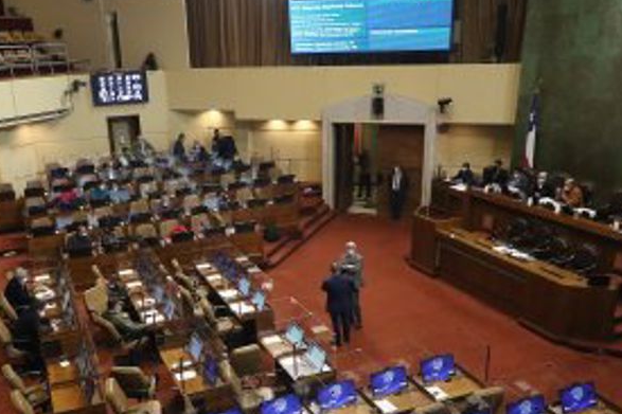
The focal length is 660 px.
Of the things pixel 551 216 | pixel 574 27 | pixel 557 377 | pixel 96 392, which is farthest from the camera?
pixel 574 27

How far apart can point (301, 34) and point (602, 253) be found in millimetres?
11137

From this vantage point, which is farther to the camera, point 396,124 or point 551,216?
point 396,124

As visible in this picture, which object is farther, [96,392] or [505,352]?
[505,352]

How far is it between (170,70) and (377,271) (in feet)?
37.3

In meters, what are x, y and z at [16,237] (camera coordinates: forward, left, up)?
(16.84, 7.70, -0.81)

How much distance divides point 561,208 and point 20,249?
12.2m

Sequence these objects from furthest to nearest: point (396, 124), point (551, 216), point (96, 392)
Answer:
point (396, 124) > point (551, 216) > point (96, 392)

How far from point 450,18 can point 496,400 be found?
1292cm

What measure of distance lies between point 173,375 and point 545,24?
499 inches

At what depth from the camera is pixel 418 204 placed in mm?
19488

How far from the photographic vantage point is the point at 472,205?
14805 millimetres

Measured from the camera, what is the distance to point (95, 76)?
20638mm

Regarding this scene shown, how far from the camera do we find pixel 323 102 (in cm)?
1957

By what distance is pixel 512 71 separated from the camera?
17.4 metres

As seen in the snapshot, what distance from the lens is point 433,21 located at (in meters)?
18.2

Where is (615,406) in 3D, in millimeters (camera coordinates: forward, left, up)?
(7293, -3319, -2201)

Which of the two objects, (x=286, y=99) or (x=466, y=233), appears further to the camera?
(x=286, y=99)

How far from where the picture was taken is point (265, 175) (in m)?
18.7

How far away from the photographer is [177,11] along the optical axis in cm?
2170

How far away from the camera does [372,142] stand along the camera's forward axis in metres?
20.5

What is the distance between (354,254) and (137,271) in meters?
4.15

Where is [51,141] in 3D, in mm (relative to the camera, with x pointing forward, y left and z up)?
(20354, 8032, 1985)
